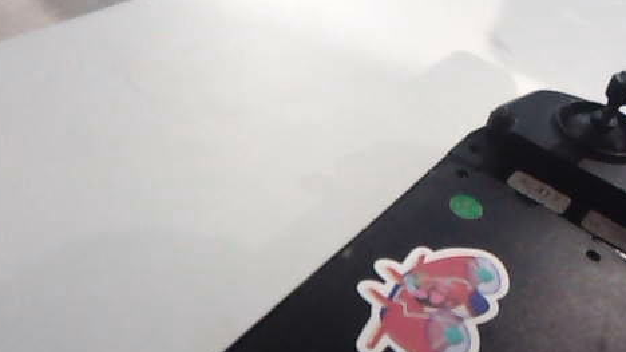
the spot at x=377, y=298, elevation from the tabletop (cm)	2.8
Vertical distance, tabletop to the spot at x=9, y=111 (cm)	0.0
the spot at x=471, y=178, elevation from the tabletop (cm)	2.7
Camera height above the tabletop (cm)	15.3
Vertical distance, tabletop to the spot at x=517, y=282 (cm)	2.9
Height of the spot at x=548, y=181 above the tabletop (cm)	3.0
